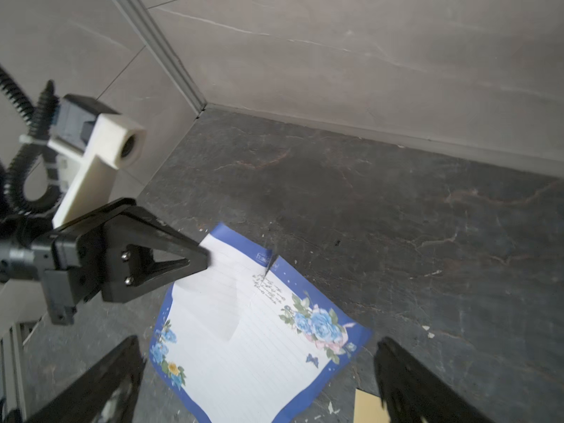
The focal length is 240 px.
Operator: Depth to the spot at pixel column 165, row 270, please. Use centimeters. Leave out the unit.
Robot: 19.5
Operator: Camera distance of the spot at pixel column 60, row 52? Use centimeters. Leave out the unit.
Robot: 45.1
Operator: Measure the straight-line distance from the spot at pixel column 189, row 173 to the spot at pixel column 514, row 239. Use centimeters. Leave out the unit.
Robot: 55.1
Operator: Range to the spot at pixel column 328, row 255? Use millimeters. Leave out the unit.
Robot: 339
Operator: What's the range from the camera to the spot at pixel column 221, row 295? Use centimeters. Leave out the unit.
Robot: 20.8
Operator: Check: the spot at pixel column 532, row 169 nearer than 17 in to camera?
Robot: Yes.
